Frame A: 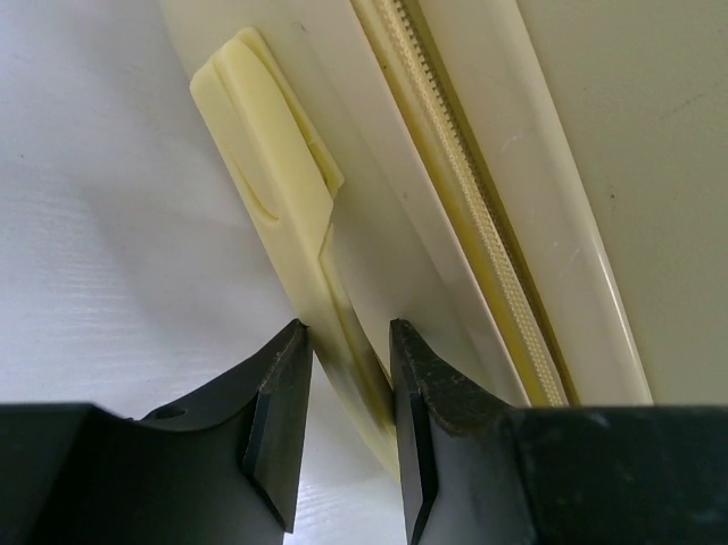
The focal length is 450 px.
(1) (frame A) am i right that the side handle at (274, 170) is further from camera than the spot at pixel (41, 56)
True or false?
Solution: False
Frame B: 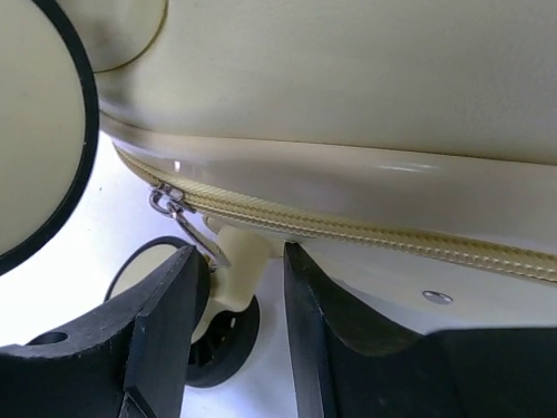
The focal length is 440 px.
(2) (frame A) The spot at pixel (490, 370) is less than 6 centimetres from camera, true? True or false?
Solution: False
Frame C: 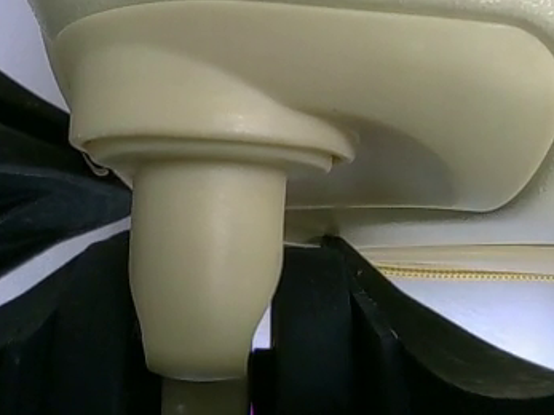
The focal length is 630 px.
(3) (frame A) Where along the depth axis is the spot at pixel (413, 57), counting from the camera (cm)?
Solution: 11.6 centimetres
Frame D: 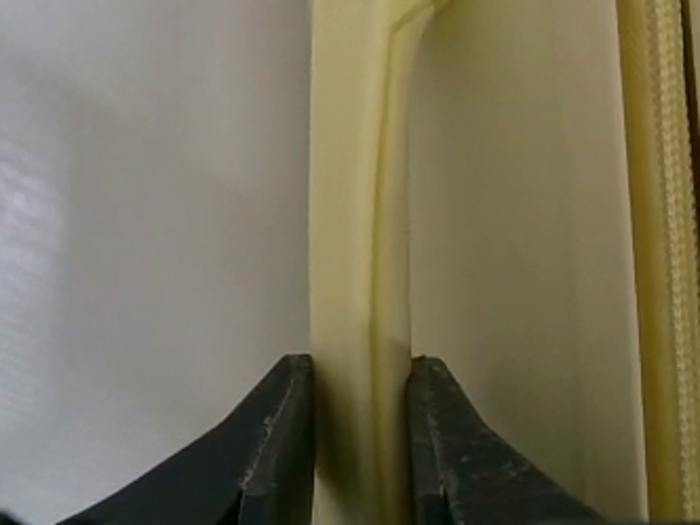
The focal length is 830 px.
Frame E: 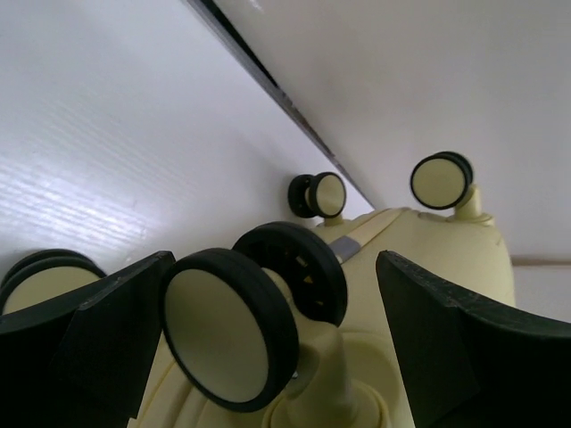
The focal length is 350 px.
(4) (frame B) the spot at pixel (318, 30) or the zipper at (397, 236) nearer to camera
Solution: The spot at pixel (318, 30)
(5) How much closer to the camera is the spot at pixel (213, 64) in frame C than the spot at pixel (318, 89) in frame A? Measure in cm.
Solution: 4.8 centimetres
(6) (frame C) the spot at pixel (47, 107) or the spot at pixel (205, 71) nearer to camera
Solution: The spot at pixel (205, 71)
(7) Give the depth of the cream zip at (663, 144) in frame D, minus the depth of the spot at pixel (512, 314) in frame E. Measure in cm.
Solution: 5.7 centimetres
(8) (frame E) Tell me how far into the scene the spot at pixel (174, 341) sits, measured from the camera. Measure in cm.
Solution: 11.8 centimetres
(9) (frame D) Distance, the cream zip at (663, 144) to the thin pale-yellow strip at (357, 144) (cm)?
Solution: 5.1 centimetres
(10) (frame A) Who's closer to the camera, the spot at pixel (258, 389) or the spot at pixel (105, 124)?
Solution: The spot at pixel (258, 389)
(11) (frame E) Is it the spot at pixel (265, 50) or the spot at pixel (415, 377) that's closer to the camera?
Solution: The spot at pixel (415, 377)
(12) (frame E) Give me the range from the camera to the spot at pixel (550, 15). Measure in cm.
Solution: 26.6 centimetres
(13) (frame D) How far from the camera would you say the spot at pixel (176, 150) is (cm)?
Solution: 19.8 centimetres
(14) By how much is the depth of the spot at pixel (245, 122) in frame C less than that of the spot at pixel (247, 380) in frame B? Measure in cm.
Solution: 10.9 centimetres
